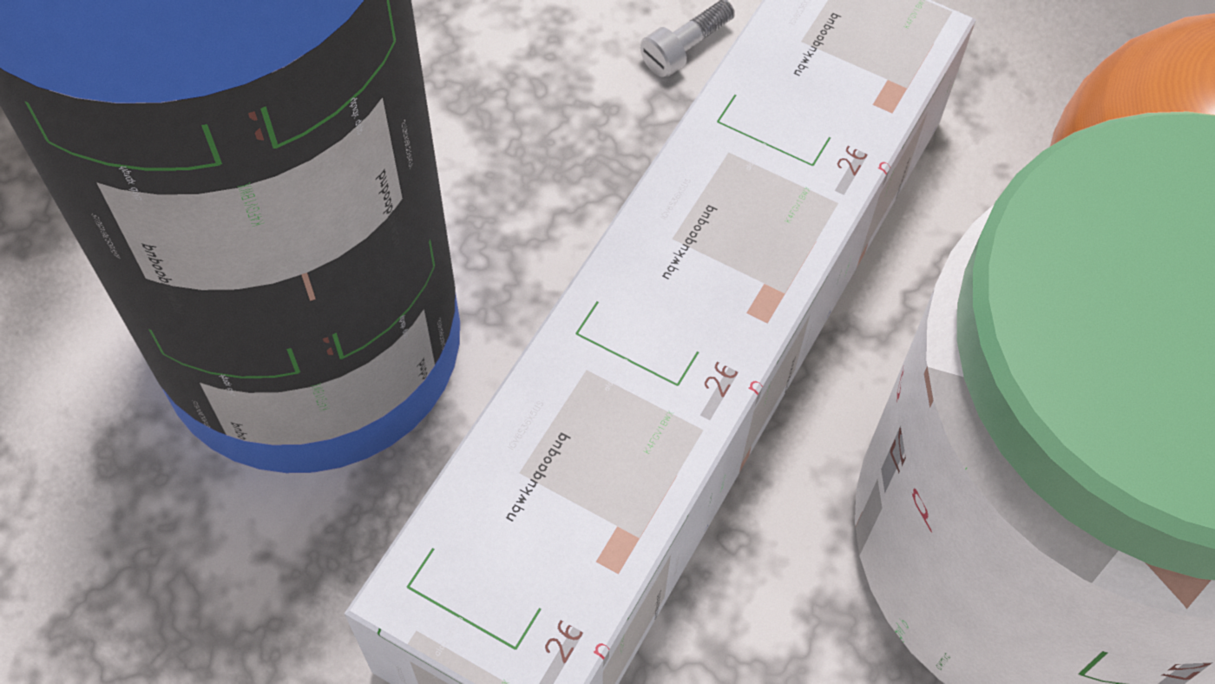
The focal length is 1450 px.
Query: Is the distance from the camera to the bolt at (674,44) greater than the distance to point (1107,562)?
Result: Yes
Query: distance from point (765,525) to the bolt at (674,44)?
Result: 124 millimetres
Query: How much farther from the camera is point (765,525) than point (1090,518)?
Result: 94 millimetres
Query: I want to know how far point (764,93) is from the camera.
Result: 314 millimetres
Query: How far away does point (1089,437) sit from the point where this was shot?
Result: 210 millimetres
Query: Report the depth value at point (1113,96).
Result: 296 millimetres
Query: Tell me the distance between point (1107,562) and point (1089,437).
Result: 22 millimetres
